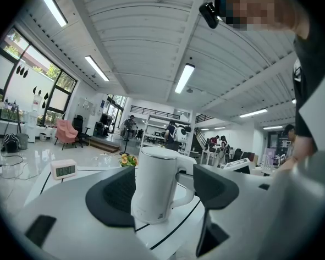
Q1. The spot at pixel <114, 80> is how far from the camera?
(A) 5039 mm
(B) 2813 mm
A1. (B)

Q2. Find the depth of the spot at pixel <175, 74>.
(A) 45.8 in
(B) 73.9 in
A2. (B)

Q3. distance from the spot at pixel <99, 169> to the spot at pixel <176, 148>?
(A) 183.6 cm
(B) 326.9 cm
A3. (A)

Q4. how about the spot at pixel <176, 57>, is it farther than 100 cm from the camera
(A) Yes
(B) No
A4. (A)

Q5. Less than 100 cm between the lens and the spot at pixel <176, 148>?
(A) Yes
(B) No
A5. (B)

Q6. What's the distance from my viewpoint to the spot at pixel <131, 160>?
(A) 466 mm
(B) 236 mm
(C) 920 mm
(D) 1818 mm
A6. (A)

